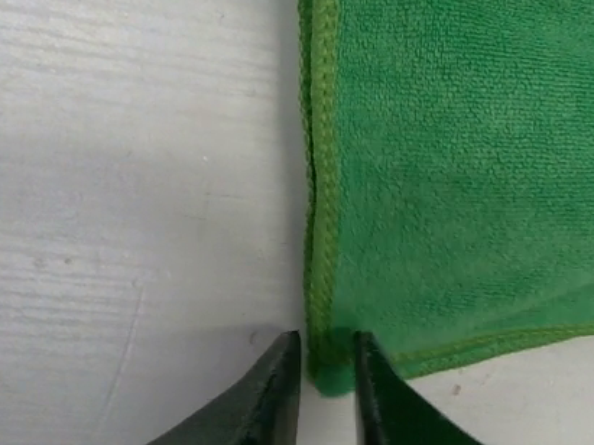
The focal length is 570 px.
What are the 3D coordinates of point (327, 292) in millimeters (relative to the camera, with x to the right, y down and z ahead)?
(8, 19, 149)

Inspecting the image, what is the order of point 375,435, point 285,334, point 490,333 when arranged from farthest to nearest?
point 490,333
point 285,334
point 375,435

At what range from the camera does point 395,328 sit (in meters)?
0.154

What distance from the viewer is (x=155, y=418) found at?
0.158 meters

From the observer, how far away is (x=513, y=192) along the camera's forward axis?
151mm

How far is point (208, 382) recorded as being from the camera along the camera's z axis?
0.159 metres

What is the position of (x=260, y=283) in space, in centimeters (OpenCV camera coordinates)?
(-1.0, 1.7, 15.8)

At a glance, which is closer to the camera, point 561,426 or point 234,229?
point 234,229

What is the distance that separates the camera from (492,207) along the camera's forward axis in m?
0.151

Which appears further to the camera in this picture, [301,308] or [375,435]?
[301,308]

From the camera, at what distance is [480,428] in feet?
0.569

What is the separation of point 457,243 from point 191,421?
0.090m

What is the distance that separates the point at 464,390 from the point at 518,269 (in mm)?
44

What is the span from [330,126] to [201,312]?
0.200 ft

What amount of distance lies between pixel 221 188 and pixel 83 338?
54mm

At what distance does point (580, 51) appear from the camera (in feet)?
0.498

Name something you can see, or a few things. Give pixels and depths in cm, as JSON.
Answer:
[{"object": "green towel", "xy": [538, 111], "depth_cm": 15.0}]

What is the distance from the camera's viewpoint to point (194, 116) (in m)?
0.150
